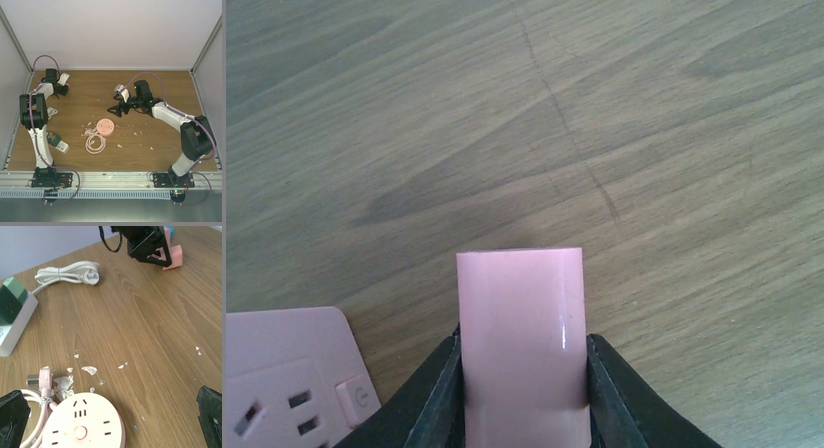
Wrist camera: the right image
Operator: Going by the picture from the wrist, should the gripper shift up or shift down to point at the pink block located at x=520, y=308?
A: down
B: up
Robot: B
Operator: What is the current distance between the fingertips and the flat pink socket located at x=277, y=374?
A: 0.612 m
B: 0.128 m
C: 0.058 m
D: 0.279 m
Robot: C
